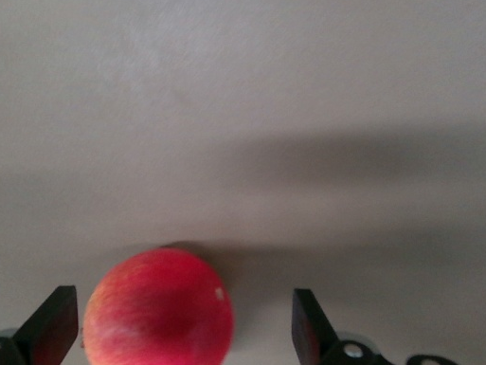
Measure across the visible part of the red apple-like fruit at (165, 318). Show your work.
Actual size ≈ 7.7 cm
Edge pixels: (84, 318), (232, 318)
Apparent size = 232 - 84 = 148 px
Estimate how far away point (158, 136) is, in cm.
21.9
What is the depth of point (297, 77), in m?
0.20
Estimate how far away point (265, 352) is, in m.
0.23
